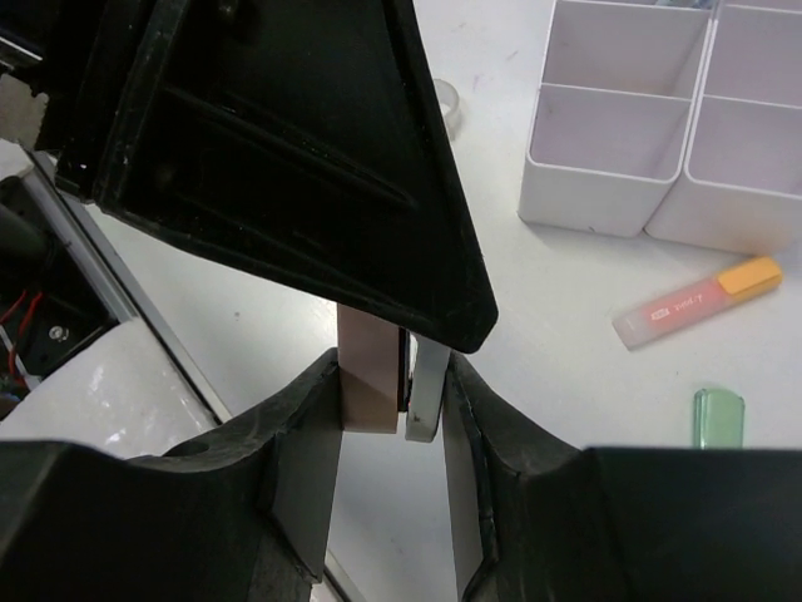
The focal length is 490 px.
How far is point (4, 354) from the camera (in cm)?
36.5
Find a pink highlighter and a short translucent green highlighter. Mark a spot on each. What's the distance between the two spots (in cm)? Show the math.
Pink highlighter: at (736, 285), depth ≈ 32.4 cm
Short translucent green highlighter: at (717, 406), depth ≈ 29.6 cm
Gap across the image ≈ 8.0 cm
Depth gap = 32.4 - 29.6 = 2.8 cm
Total distance = √(gap across the image² + depth gap²) = √(8.0² + 2.8²) = 8.5 cm
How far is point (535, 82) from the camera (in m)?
0.434
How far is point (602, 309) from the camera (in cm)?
34.3
